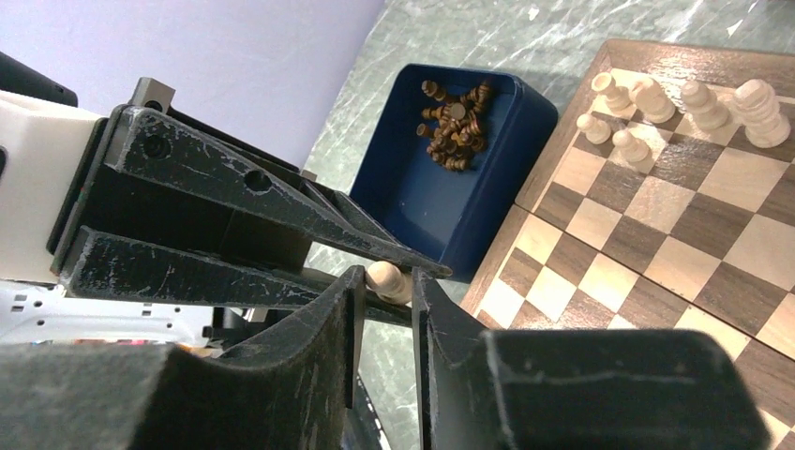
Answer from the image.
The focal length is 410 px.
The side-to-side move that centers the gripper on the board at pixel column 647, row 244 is 15.8 cm to the right.
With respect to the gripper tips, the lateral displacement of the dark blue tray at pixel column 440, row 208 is 4.3 cm to the right.
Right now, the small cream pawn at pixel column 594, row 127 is 20.6 cm from the gripper tips.
